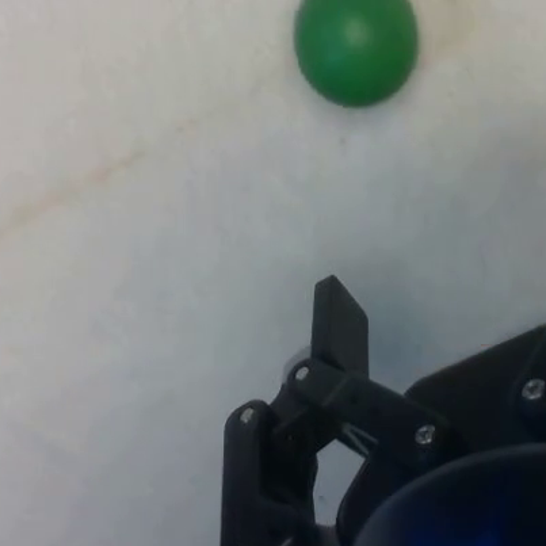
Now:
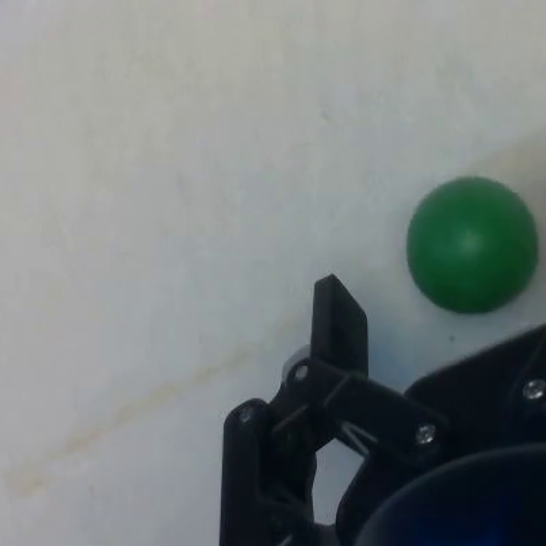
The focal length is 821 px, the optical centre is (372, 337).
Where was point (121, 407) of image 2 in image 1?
[17, 214]
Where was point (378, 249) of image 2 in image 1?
[268, 54]
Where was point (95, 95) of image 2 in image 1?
out of view
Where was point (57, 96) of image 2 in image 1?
out of view
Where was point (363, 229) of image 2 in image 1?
[253, 32]
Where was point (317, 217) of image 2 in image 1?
[208, 18]
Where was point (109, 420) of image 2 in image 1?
[5, 228]
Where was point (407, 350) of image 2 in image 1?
[297, 159]
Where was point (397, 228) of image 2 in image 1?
[286, 32]
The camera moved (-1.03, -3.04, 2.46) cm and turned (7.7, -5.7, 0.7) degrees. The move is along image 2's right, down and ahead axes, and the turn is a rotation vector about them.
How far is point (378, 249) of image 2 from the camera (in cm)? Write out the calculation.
Same point in image 1: (268, 54)
Lens distortion: small
With the camera's turn undone = (268, 54) rotated by (-7.7, 5.7, -0.7) degrees = (350, 175)
Disparity in y = 175 − 249 = -74 px
Pixels from centre = 175 − 337 = -162 px
Depth = (focal length × move down − pixels from centre × move ahead) / disparity = (821 × (-3.04) − (-162) × 2.46) / (-74) = (-2495.84 − (-398.52)) / (-74) = -2097.32 / (-74) = 28.3 cm
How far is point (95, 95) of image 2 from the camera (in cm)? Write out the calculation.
Same point in image 1: out of view, so can't triangulate
Depth by eye ≈ 28.9 cm
